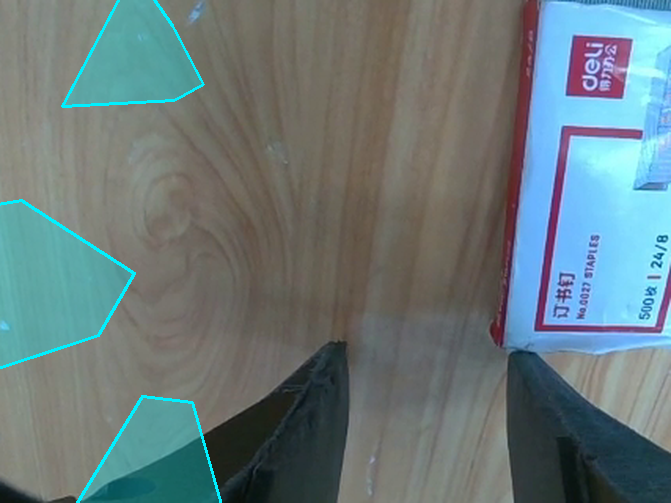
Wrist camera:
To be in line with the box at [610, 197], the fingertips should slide 34 millimetres right.
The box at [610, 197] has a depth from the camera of 125 millimetres.
